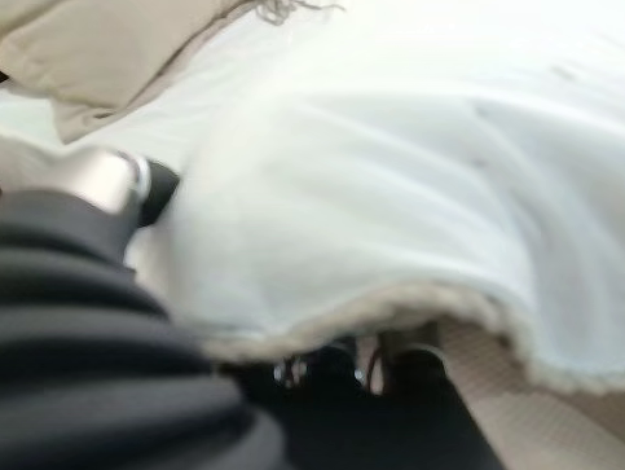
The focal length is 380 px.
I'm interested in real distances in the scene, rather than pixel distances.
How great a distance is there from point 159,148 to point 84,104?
0.492 ft

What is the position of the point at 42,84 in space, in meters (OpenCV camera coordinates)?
(-0.389, -0.218, 0.527)

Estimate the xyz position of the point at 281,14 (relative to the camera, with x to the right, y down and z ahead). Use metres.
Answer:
(-0.067, -0.459, 0.832)

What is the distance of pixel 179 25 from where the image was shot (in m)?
0.68

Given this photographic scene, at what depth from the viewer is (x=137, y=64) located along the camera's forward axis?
0.59 metres

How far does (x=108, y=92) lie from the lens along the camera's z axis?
1.812ft

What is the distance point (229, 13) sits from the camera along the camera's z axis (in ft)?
2.67

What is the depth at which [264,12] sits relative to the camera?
2.741ft

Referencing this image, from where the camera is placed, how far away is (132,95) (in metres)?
0.58

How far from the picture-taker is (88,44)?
0.54m

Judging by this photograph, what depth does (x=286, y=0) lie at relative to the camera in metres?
0.86

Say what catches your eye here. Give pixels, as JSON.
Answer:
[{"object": "duvet", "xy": [423, 176]}]
